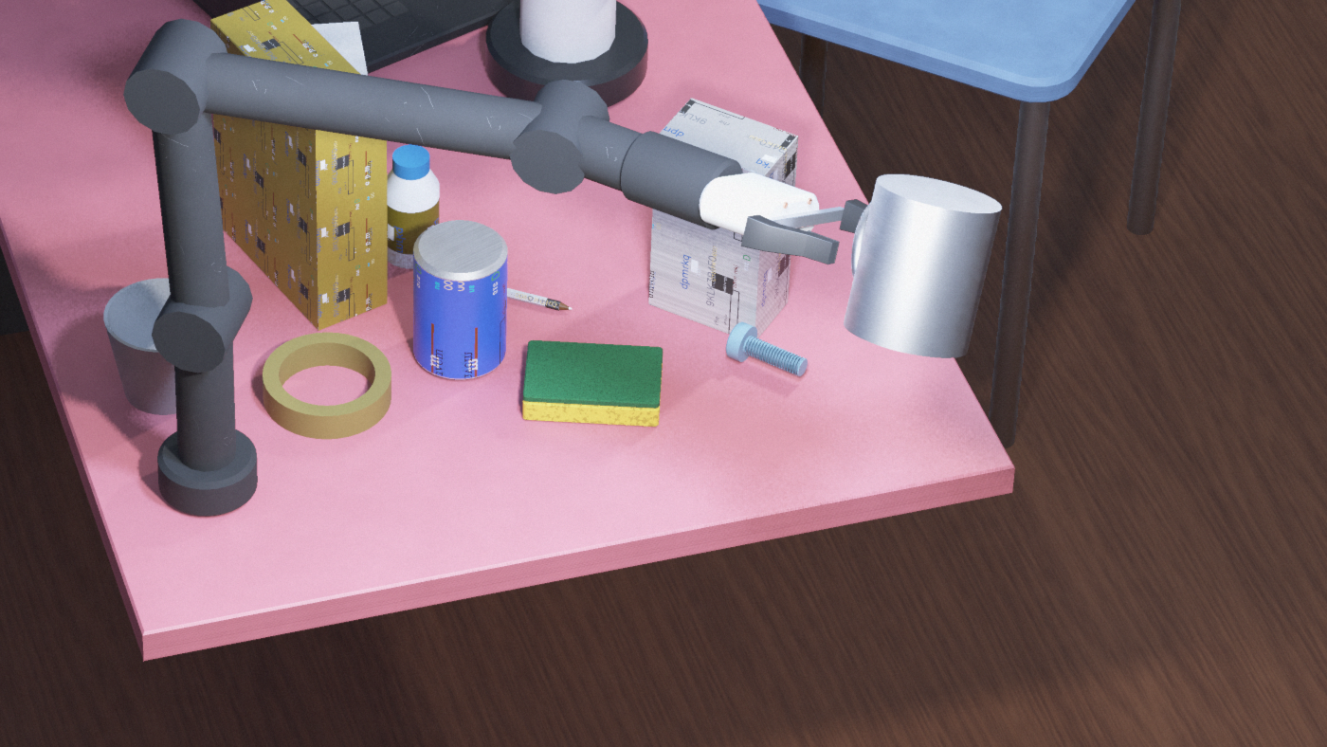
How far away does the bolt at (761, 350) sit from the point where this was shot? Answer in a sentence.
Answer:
That's 4.00 metres.
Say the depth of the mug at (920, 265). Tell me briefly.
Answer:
About 3.49 metres.
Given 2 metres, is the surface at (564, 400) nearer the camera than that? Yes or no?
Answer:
no
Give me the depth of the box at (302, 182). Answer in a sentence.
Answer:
The box at (302, 182) sits about 3.95 metres away.
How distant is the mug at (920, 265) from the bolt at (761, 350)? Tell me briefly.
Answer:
Close to 0.52 metres.
